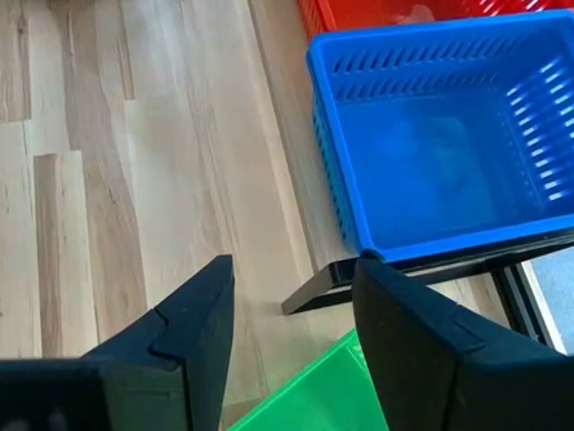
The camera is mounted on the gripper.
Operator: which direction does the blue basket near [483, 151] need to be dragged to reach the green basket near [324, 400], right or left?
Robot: left
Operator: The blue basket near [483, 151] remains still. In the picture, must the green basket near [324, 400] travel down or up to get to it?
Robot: up
